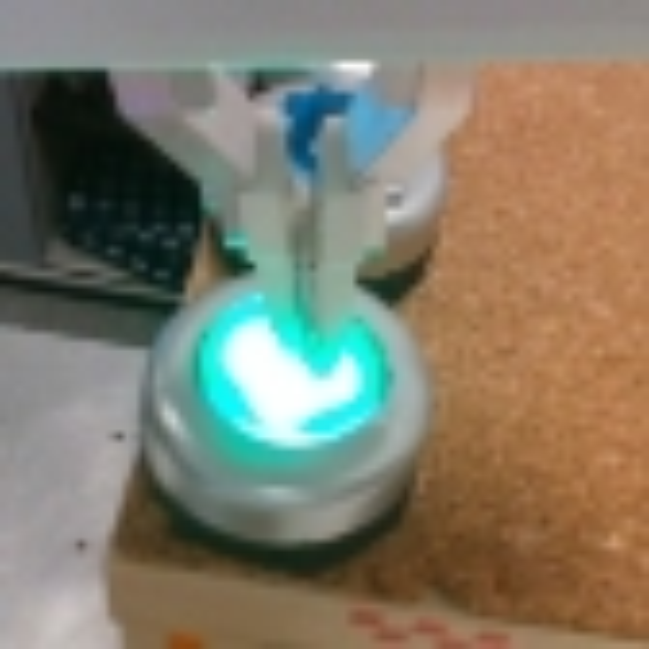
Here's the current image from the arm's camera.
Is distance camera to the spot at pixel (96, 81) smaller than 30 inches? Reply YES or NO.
NO
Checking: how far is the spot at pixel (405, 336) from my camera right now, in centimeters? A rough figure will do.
20 centimeters
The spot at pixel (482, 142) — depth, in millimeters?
316 millimeters
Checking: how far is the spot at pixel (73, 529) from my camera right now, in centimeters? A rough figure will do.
64 centimeters
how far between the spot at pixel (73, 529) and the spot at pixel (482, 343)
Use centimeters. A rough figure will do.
49 centimeters
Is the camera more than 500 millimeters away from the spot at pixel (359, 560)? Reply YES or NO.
NO
